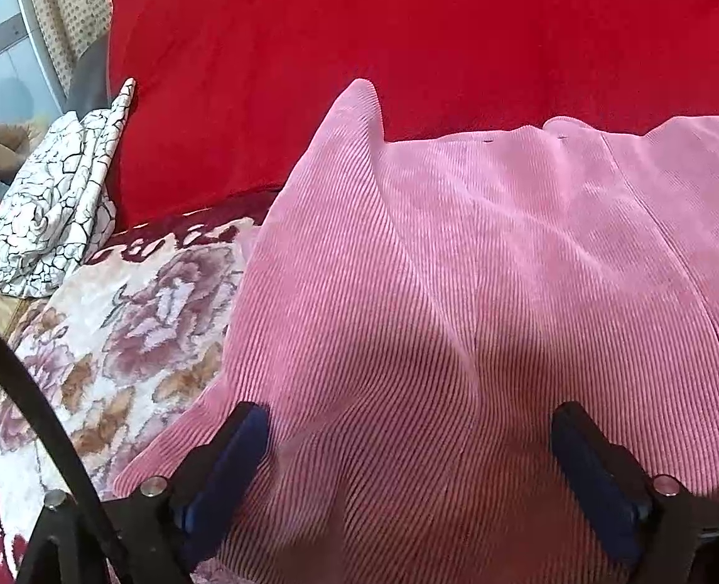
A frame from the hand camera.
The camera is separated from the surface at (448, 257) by 14.4 centimeters.
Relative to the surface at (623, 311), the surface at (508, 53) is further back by 18.2 centimeters.
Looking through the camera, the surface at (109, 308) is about 30.2 centimeters away.
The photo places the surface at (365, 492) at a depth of 9.6 centimeters.
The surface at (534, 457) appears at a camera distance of 9.2 centimeters.
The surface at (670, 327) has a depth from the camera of 9.4 centimeters.
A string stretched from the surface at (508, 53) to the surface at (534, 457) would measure 34.3 centimeters.
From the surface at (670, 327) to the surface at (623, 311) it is 1.8 centimeters.
